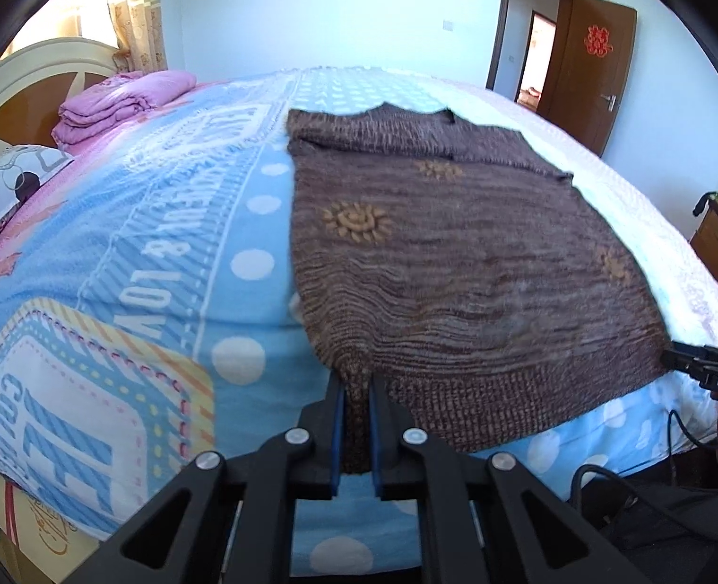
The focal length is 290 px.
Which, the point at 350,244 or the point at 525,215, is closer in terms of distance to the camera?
the point at 350,244

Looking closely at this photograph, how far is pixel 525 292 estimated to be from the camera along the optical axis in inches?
7.36

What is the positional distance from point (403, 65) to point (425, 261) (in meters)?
2.390

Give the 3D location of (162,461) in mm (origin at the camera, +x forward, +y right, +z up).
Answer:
(105, -102, -87)

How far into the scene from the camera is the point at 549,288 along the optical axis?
0.629 feet

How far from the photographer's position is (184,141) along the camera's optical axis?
372mm

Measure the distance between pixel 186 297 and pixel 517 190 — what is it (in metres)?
0.352

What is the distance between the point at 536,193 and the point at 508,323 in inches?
9.01

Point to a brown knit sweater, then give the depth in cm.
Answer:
(457,268), 19.7 cm

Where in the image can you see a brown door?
(594, 65)

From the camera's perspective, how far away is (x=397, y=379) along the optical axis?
0.143 meters

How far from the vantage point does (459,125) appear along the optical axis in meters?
0.431

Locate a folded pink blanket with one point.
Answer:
(121, 102)

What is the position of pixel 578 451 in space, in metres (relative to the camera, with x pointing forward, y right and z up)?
(0.127, 0.146, -0.102)

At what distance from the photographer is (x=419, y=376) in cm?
14.5

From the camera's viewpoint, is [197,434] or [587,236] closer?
[197,434]

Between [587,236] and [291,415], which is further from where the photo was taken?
[587,236]

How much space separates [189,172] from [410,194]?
0.253m

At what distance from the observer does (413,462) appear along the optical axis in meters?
0.067

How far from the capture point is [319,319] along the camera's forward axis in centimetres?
15.5
